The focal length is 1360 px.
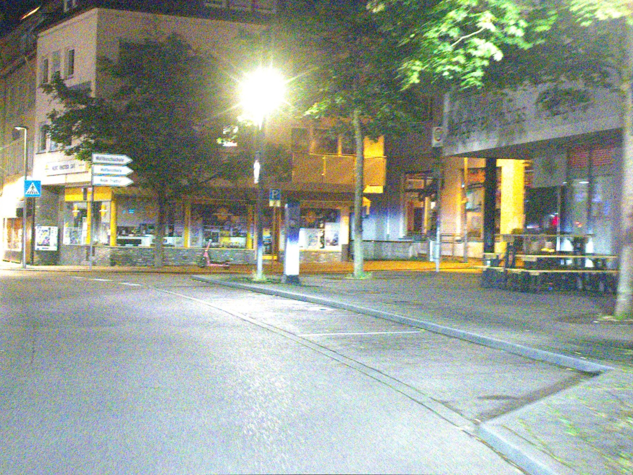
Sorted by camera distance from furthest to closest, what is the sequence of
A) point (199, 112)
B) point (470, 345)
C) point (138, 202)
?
point (138, 202), point (199, 112), point (470, 345)

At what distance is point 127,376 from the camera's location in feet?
43.9

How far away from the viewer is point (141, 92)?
49.2m

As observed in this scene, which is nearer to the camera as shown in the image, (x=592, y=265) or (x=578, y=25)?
(x=578, y=25)

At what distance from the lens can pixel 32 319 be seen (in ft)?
67.2

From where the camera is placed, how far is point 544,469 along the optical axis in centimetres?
797

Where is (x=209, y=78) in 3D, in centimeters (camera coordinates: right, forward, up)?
(-392, 4960, 578)

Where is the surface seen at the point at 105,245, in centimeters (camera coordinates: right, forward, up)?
(-858, 5502, -32)

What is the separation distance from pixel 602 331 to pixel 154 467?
10430 millimetres

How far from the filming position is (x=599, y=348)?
15093 millimetres

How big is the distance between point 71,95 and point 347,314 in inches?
1073

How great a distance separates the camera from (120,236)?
5243cm

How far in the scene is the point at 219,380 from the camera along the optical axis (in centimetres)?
1302

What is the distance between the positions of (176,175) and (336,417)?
3760 centimetres

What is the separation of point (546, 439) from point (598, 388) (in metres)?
2.64

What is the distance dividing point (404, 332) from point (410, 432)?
338 inches

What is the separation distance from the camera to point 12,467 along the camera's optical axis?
8403mm

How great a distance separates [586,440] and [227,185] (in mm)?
44606

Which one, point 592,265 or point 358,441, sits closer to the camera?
point 358,441

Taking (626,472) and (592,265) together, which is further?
(592,265)

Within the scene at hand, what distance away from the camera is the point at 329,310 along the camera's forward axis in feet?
76.5

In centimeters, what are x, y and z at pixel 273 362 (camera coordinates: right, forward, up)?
(-46, 1467, -134)

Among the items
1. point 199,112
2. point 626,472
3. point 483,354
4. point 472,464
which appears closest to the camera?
point 626,472
